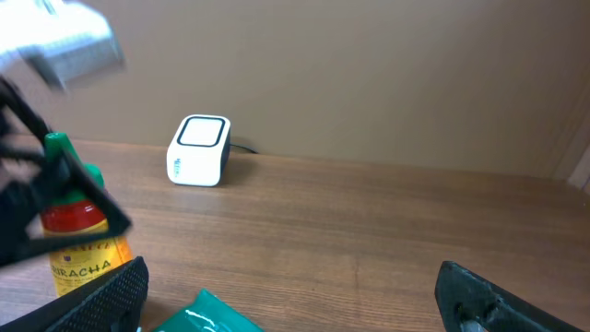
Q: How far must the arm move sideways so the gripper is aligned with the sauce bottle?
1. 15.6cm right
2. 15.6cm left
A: 2
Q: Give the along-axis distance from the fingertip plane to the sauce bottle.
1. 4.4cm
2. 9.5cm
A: 2
